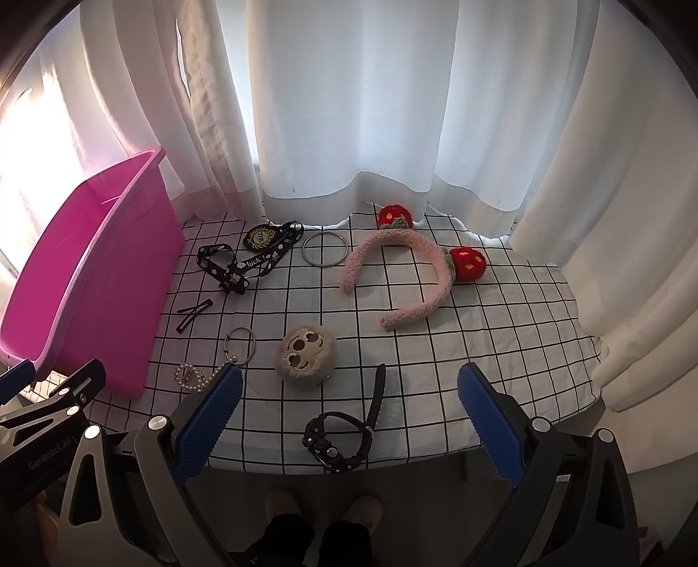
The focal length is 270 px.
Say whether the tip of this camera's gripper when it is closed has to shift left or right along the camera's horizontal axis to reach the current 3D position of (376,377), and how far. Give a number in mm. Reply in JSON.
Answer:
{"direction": "right", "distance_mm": 29}

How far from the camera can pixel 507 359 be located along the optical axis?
32.1cm

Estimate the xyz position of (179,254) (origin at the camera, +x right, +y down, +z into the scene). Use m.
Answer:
(-0.301, -0.076, 0.399)

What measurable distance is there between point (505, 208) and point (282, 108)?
360 mm

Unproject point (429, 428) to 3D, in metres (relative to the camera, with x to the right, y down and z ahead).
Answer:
(0.090, 0.151, 0.275)

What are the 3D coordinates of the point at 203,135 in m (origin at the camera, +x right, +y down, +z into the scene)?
(-0.211, -0.232, 0.288)

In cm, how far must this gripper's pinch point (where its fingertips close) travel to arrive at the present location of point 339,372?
19.0

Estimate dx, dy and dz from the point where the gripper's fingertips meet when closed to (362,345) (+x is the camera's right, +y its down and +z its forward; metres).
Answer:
(0.013, 0.023, 0.201)

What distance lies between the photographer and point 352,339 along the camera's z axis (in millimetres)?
334

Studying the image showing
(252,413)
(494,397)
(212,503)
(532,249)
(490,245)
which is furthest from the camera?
(212,503)

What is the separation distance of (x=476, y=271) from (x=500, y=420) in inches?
13.19

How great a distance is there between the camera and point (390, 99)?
0.941ft

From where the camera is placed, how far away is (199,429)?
0.07 m

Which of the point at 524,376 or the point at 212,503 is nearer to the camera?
the point at 524,376

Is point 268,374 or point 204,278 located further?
point 204,278

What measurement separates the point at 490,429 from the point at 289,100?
343 millimetres

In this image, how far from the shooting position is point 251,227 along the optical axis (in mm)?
435

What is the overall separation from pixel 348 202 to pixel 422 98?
208 millimetres

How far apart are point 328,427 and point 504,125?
45.5 centimetres

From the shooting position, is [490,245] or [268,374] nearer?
[268,374]

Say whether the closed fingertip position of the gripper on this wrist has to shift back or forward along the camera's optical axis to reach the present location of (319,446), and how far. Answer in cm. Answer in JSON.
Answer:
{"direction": "forward", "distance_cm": 9.3}

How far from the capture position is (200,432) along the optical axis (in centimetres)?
7.1

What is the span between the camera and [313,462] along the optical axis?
9.94 inches

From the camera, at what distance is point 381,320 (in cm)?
33.4

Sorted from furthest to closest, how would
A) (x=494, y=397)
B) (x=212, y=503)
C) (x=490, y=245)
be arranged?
(x=212, y=503) → (x=490, y=245) → (x=494, y=397)

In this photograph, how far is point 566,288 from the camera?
0.39 metres

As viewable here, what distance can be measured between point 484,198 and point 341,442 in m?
0.41
